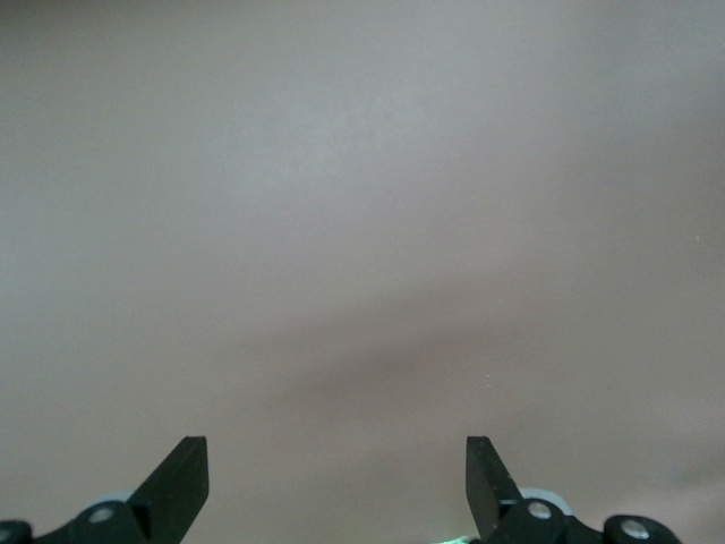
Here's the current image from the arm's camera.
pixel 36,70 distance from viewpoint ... 53.3 cm.
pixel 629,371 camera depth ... 62.3 cm.
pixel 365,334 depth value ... 60.6 cm.
